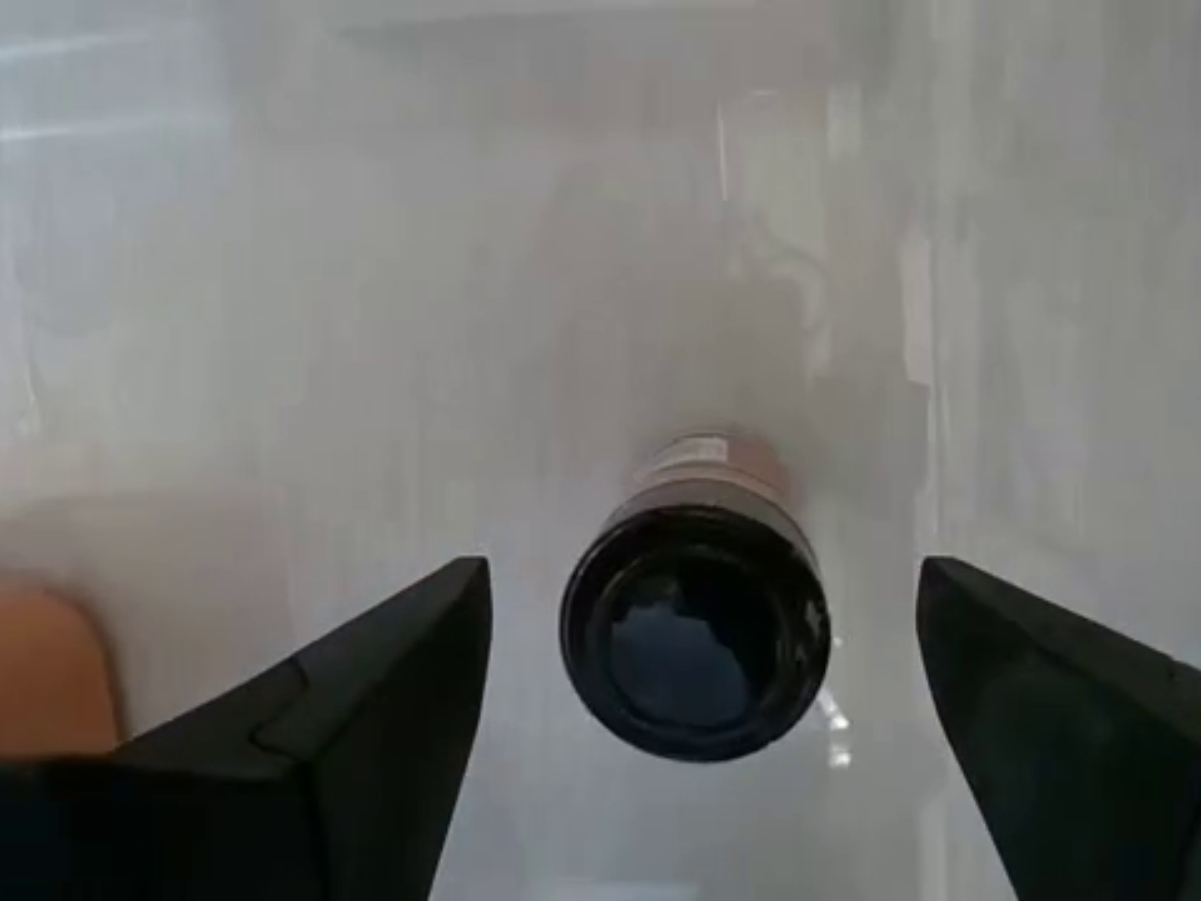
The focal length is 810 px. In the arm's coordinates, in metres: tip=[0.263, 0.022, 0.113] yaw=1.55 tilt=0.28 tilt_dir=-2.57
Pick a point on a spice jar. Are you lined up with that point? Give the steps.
Spice jar: pixel (696, 636)
Spot straight below the gripper: (721, 567)
Error right in the image ≈ -0.003 m
Error up in the image ≈ -0.011 m
Image right, in the arm's axes = (cos(yaw), sin(yaw)) = (cos(1.55), sin(1.55)) = (0.021, 1.000)
Image up, in the arm's axes = (-sin(yaw), cos(yaw)) = (-1.000, 0.021)
Move = error right × image right + error up × image up = -0.003 × (0.021, 1.000) + (-0.011) × (-1.000, 0.021) = (0.011, -0.003) m
Goal = tip + move = (0.263, 0.022) + (0.011, -0.003) = (0.274, 0.019) m
Length of the move = √(0.011² + (-0.003)²) = 0.011 m
Lined up (within 0.02 m)? 0.011 < 0.02, so yes
